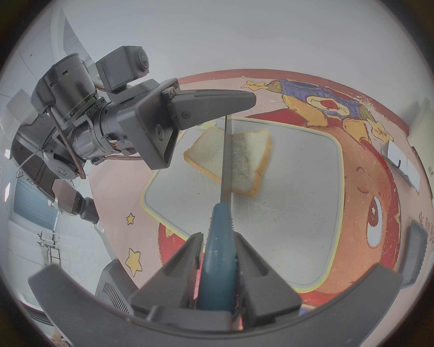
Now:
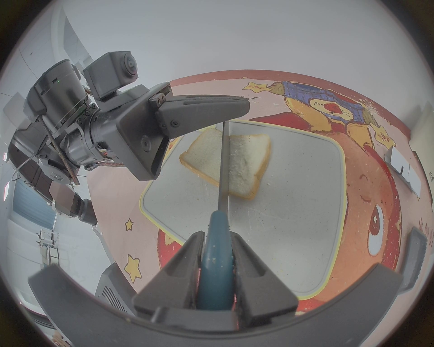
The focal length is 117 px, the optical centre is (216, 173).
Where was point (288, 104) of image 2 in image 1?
[285, 101]
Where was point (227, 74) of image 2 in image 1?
[226, 73]
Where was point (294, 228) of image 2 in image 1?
[293, 220]
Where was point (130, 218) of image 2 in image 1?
[131, 212]
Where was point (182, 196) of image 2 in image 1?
[183, 191]
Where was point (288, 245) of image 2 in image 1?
[288, 236]
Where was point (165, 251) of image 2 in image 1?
[165, 243]
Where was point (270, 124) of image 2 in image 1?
[268, 121]
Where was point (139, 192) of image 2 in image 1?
[141, 188]
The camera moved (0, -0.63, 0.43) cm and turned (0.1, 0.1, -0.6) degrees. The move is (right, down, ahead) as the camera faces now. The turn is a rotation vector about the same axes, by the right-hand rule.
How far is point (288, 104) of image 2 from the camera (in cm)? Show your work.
In image 1: (285, 101)
Lens distortion: too large to triangulate
Depth ≈ 18.3 cm
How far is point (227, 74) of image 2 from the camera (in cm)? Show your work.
In image 1: (226, 73)
Lens distortion: too large to triangulate
Depth ≈ 31.7 cm
